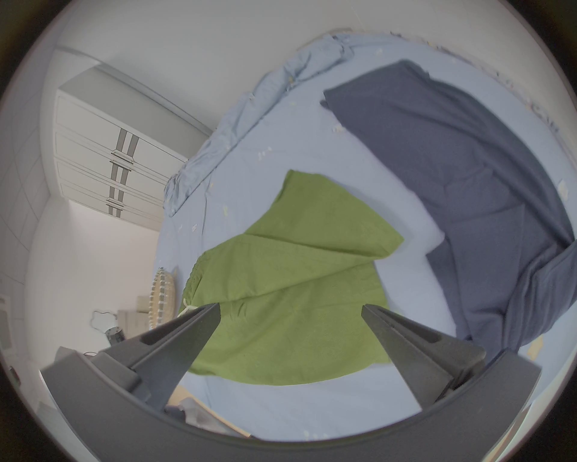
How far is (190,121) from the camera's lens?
1220 millimetres

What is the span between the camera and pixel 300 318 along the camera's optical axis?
0.201m

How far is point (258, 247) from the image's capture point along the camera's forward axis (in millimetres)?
267

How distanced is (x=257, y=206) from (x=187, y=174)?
721 mm

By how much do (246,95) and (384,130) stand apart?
67.5cm

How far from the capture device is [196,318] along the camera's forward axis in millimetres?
67

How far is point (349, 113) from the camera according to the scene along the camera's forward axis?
26.5cm

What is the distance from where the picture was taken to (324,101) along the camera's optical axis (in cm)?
32.9

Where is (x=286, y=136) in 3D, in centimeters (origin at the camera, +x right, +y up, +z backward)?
(-0.4, 25.5, -38.0)

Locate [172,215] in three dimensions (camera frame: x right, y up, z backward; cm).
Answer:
(-77.6, 10.3, -89.9)

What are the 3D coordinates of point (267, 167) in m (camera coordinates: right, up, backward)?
(-0.054, 0.162, -0.381)

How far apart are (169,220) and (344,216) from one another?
1195mm

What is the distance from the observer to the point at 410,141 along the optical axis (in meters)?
0.180

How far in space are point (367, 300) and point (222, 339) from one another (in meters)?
0.283

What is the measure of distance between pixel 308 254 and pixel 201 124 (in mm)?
1800

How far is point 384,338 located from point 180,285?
0.651 meters

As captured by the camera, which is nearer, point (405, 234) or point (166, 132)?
point (405, 234)

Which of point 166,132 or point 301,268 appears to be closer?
point 301,268

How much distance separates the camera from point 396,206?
180 mm

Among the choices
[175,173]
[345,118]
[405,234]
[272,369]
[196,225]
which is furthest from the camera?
[175,173]

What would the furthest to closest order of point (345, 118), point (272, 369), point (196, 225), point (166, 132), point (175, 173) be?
point (175, 173), point (166, 132), point (196, 225), point (345, 118), point (272, 369)

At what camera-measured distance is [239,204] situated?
1.308 ft

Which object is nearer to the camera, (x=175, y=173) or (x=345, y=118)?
(x=345, y=118)
